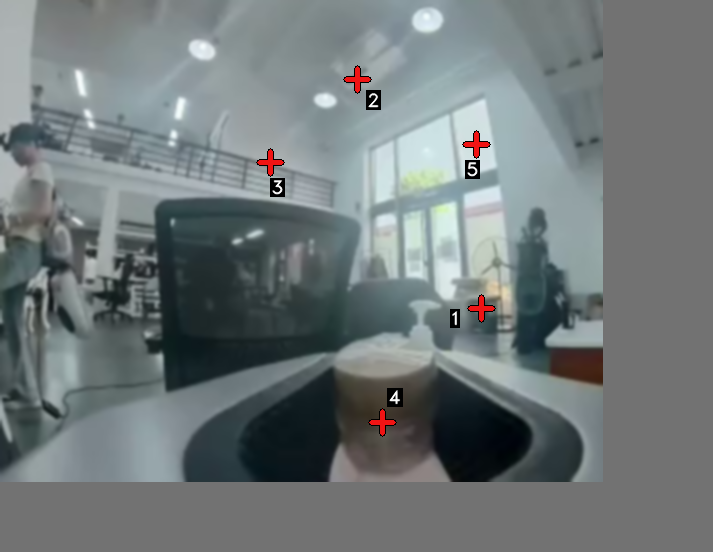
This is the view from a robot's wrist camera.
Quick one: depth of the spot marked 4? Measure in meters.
0.08 meters
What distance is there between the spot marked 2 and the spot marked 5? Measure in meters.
2.79 meters
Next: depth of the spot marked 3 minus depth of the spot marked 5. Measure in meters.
2.40 meters
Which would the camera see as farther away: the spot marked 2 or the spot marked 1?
the spot marked 2
